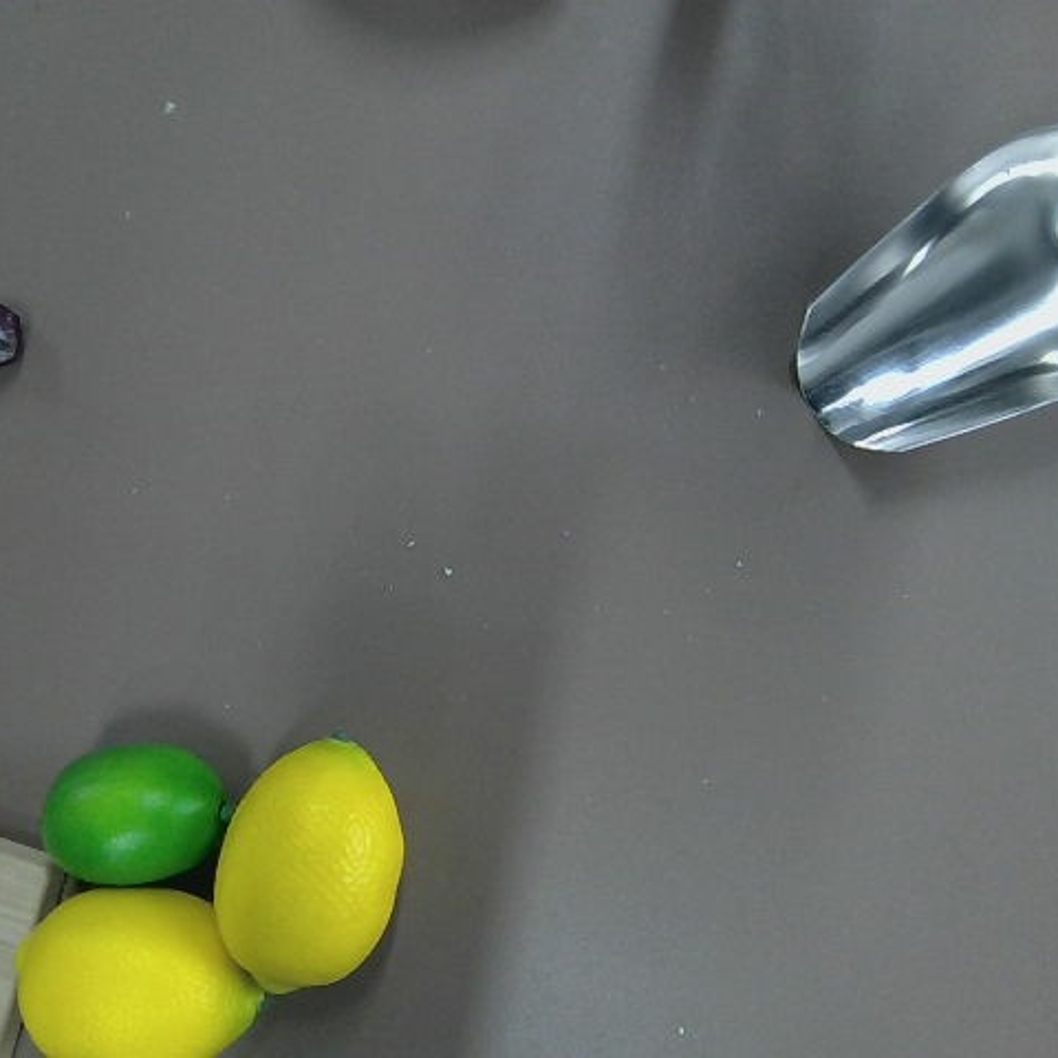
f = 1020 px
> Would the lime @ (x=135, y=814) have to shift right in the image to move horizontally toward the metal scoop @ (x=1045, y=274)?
yes
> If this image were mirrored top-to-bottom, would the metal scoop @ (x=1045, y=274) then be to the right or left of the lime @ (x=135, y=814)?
right
